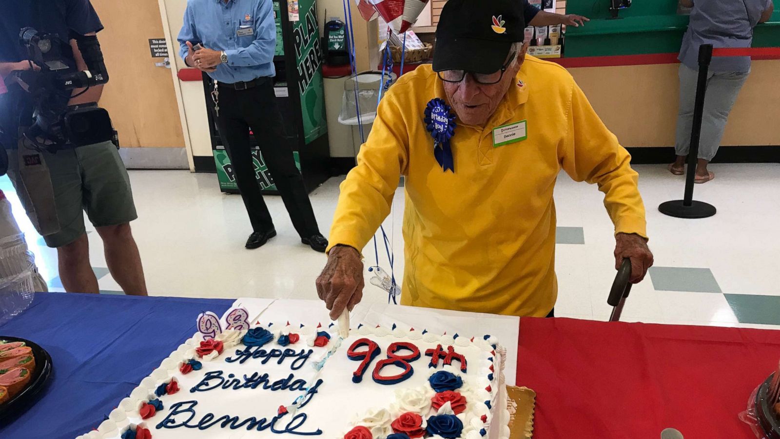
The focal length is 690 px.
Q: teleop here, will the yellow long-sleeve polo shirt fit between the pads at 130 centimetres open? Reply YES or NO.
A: YES
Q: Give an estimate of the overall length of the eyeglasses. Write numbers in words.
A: thirteen centimetres
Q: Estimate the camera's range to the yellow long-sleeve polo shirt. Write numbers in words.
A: one hundred thirty-seven centimetres
